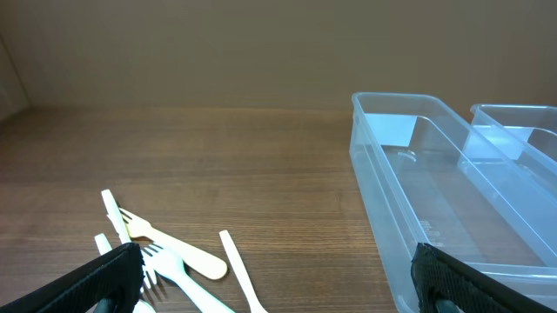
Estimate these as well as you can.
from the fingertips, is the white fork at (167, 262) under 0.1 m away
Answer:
No
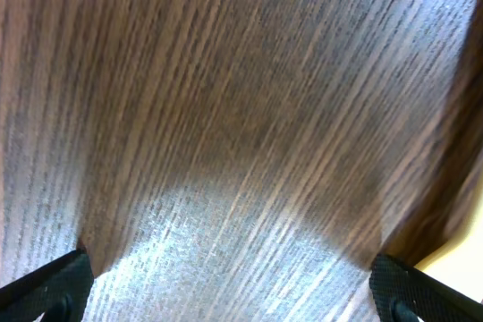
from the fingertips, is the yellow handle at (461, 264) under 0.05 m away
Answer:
No
